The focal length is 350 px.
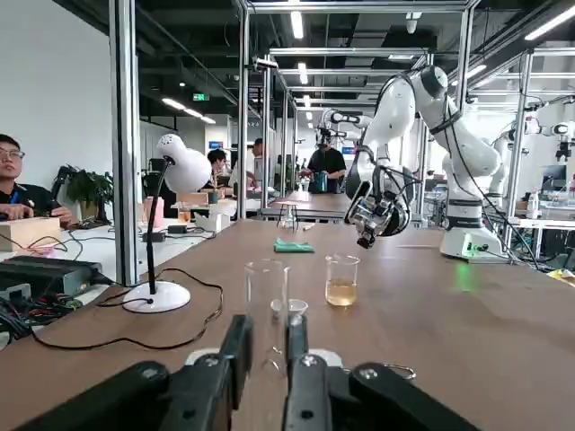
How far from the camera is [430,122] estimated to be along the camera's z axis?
1.210 meters

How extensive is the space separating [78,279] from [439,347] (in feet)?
2.561

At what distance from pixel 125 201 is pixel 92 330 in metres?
0.312

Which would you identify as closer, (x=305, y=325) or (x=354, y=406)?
(x=354, y=406)

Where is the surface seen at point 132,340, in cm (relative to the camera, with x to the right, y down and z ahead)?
(-25.5, 19.6, 56.5)

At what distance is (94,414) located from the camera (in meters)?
0.085

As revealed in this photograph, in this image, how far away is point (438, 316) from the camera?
0.723 meters

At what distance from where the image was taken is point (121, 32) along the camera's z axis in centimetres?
75.2

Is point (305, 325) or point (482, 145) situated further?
point (482, 145)

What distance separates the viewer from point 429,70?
113.2 centimetres

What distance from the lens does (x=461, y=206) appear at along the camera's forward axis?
4.020ft

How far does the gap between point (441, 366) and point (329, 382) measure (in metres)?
0.519

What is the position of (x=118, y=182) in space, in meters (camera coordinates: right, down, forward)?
(-0.394, -0.087, 0.800)

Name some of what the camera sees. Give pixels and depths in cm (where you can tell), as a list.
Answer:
- glass test tube (268,301)
- person (33,195): 186.9 cm

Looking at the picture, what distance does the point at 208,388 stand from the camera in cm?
9.3

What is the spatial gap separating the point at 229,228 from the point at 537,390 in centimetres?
142.9

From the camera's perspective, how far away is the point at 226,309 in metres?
0.730

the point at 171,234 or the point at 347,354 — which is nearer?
the point at 347,354
